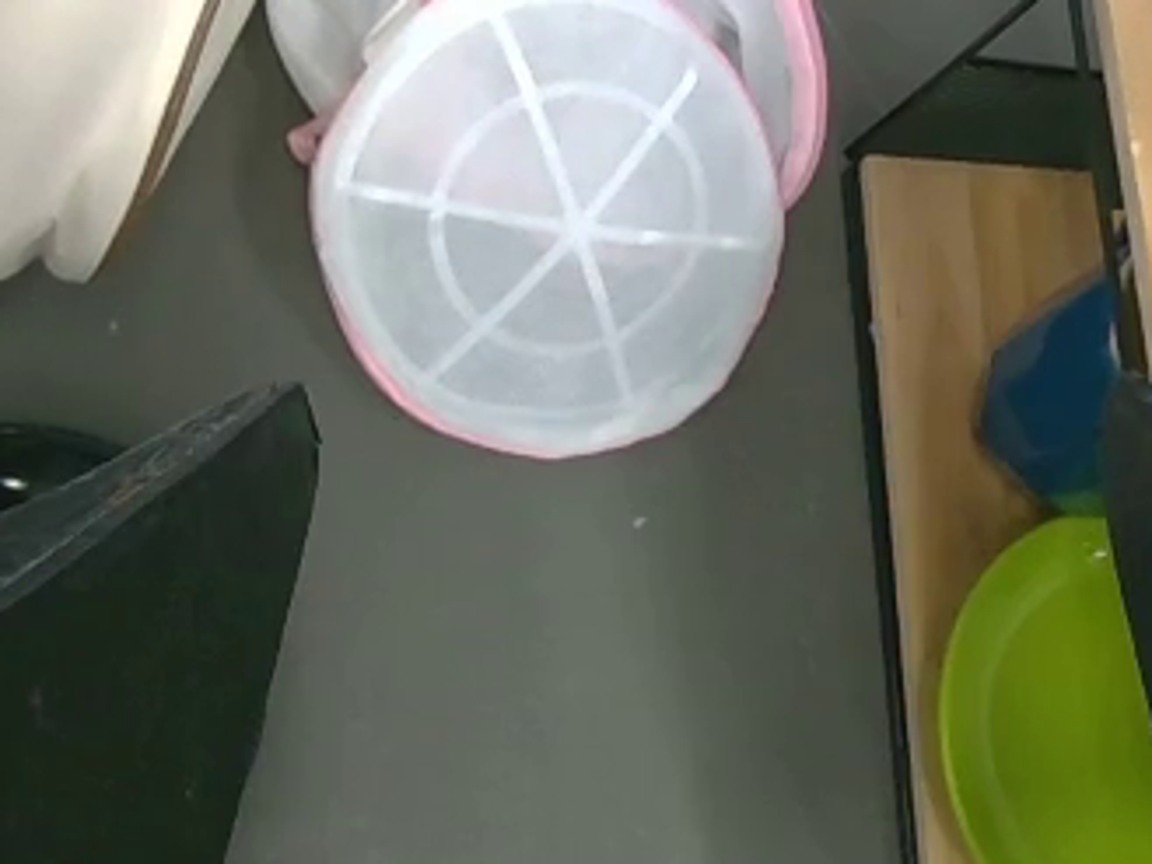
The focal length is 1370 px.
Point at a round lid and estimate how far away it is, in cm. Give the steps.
Pixel: (544, 169)
Edges: (335, 296), (761, 126)
Apparent size = sqrt((761 - 335)^2 + (296 - 126)^2) = 459 px
True size: about 14.8 cm
Distance from the camera = focal length * true size / apparent size = 1370 * 14.8 / 459 = 44.2 cm
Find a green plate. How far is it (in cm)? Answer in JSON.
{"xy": [1059, 788], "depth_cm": 45.5}
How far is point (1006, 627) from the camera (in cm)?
46.6
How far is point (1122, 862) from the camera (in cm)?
45.0
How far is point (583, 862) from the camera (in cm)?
42.6
